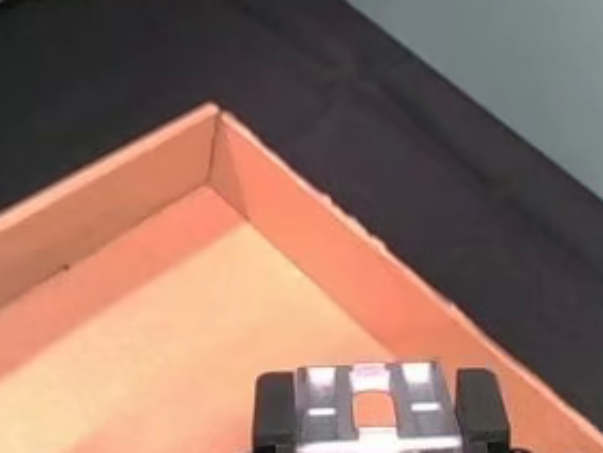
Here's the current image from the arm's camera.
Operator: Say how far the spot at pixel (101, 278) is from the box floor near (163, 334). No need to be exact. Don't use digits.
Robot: three centimetres
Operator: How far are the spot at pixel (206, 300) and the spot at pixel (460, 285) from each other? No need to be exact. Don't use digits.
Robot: ten centimetres
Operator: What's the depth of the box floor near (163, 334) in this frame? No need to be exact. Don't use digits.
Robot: twenty-nine centimetres
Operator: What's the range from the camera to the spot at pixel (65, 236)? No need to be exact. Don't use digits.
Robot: twenty-nine centimetres
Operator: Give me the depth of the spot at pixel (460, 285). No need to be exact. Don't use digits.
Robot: thirty-three centimetres
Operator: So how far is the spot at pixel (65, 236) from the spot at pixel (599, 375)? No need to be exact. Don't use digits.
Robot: twenty centimetres
